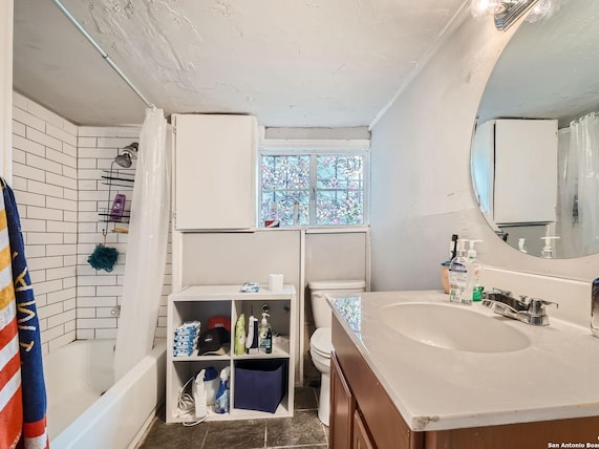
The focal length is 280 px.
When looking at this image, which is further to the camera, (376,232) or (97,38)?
(376,232)

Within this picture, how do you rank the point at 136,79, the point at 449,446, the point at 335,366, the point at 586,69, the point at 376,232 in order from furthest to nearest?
the point at 376,232 > the point at 136,79 > the point at 335,366 > the point at 586,69 > the point at 449,446

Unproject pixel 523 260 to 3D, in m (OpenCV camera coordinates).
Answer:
(0.71, 0.11, 0.85)

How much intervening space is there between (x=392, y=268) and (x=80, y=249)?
2.34 metres

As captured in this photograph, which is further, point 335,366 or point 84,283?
point 84,283

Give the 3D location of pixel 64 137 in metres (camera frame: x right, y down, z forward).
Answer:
(-1.73, -0.64, 2.11)

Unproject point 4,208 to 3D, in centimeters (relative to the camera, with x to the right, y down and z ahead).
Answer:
(-66, -4, 64)

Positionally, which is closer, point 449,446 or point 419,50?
point 449,446

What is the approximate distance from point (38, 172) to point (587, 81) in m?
2.78

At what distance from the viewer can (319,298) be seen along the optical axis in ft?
6.79

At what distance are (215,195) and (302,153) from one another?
82 centimetres

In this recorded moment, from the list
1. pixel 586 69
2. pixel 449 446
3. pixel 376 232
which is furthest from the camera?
pixel 376 232

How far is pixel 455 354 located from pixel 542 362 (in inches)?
5.8

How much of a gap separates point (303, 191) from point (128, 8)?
5.10 feet

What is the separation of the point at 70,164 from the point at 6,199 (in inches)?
74.2

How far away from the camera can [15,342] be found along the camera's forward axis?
626 millimetres

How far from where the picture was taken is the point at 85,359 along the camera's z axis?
2.13 meters

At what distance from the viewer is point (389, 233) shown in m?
1.80

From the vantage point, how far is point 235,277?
2.16 metres

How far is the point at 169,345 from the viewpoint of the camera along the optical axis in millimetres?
1768

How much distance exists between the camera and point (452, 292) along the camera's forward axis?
0.93m

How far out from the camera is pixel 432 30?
115cm

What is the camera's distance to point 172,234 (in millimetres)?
2068
